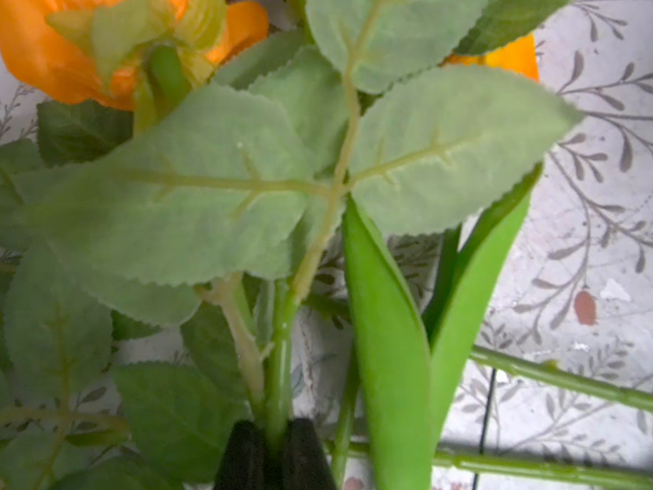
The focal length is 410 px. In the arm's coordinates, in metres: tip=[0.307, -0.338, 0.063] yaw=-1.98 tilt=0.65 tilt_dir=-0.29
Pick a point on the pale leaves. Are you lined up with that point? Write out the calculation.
Pale leaves: pixel (430, 158)
Going straight down, the gripper lands at: (279, 389)
Offset right in the picture ≈ 0.038 m
Offset up in the picture ≈ 0.060 m
Picture right, in the arm's axes = (cos(yaw), sin(yaw)) = (cos(-1.98), sin(-1.98)) = (-0.398, -0.917)
Picture up, in the arm's axes = (-sin(yaw), cos(yaw)) = (0.917, -0.398)
Move = offset right * picture right + offset up * picture up = 0.038 * (-0.398, -0.917) + 0.060 * (0.917, -0.398) = (0.040, -0.059) m
Goal = tip + move = (0.307, -0.338) + (0.040, -0.059) = (0.347, -0.397) m
Length of the move = sqrt(0.040^2 + (-0.059)^2) = 0.071 m
Lined up (within 0.02 m)? 0.071 >= 0.02, so no
